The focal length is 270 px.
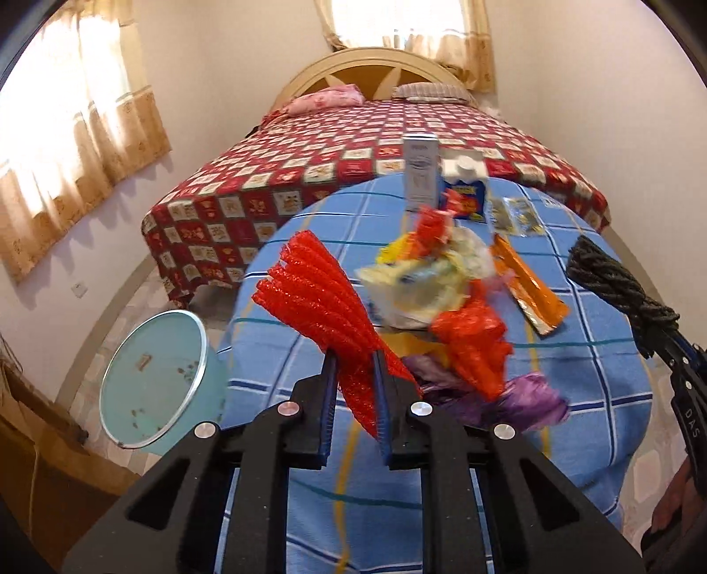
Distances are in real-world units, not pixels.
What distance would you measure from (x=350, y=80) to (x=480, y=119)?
4.705 feet

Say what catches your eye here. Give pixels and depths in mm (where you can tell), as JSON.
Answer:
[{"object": "light blue bin", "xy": [155, 380], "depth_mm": 368}, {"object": "red foam net sleeve", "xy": [318, 292]}, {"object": "blue checked table", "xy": [575, 353], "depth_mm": 206}]

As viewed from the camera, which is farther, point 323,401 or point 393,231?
point 393,231

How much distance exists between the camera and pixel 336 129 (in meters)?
1.126

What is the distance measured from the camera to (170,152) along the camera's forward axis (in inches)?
64.76

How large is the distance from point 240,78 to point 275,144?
1855mm

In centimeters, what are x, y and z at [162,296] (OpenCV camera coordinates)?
(-116.0, 3.8, 136.1)

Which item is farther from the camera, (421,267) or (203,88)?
(203,88)

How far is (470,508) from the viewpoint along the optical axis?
0.127ft

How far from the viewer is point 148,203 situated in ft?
5.030

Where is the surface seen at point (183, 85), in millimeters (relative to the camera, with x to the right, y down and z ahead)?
(-1514, -1815, 1529)

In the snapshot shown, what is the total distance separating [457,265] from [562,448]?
0.185 metres

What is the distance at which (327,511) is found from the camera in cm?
15.5

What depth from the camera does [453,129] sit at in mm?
930

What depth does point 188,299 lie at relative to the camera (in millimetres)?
1223

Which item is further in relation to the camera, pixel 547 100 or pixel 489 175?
pixel 547 100

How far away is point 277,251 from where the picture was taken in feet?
1.289

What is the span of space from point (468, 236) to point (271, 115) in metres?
2.235
